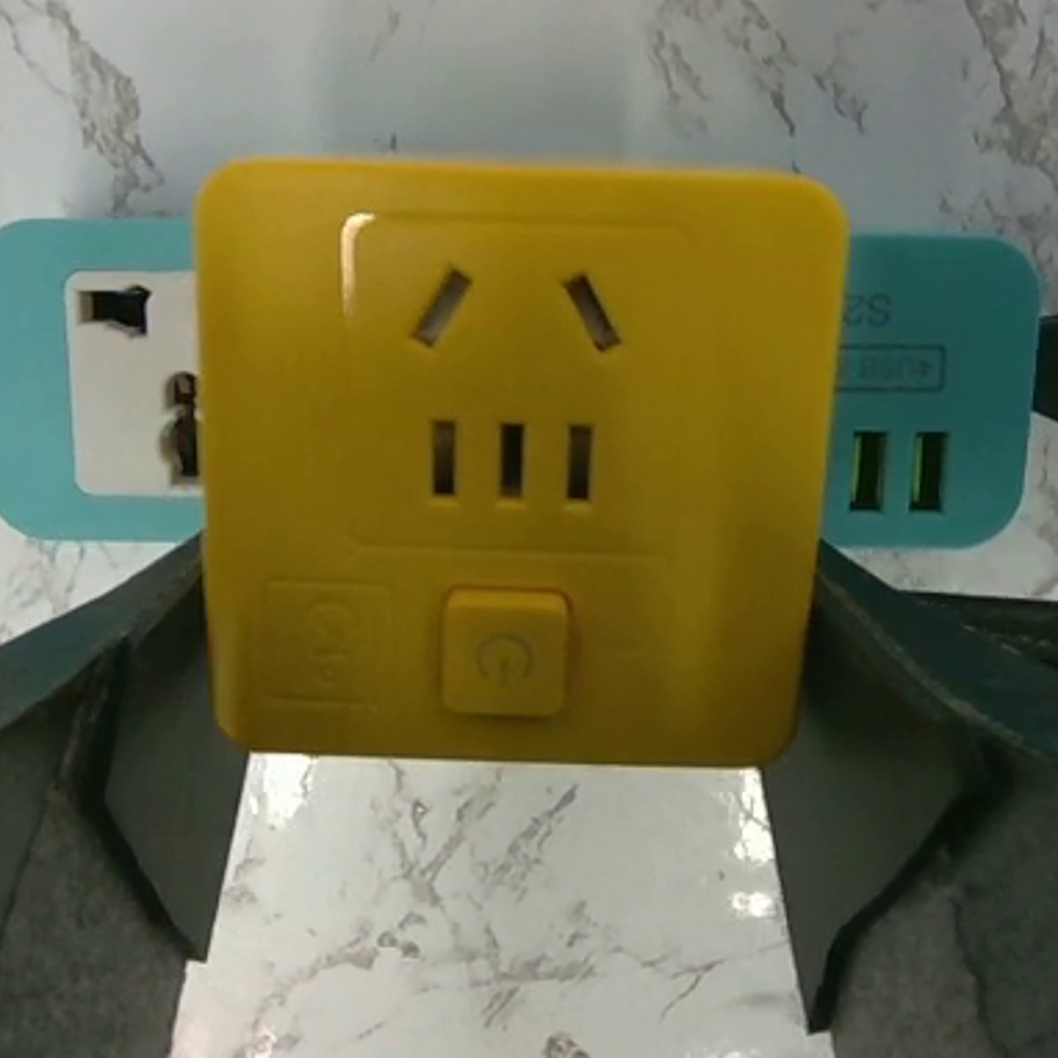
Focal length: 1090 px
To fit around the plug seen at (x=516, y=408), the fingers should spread 58 mm.
